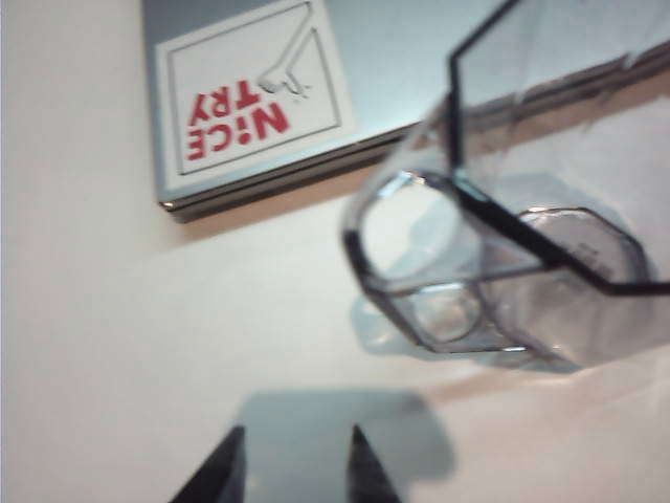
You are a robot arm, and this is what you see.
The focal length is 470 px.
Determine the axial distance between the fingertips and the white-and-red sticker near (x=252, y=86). 6.6 in or so.
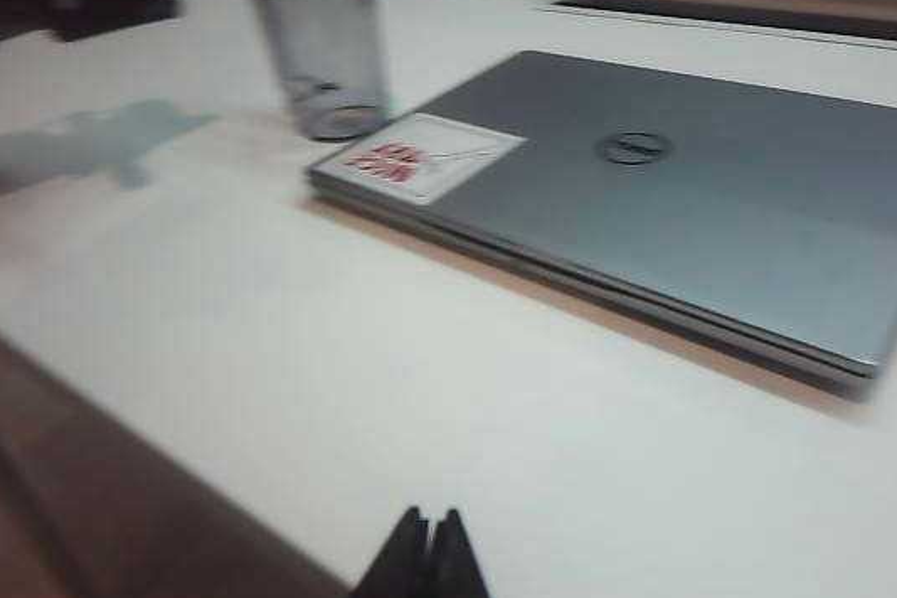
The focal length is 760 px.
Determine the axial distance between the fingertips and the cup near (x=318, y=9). 16.6 in or so.
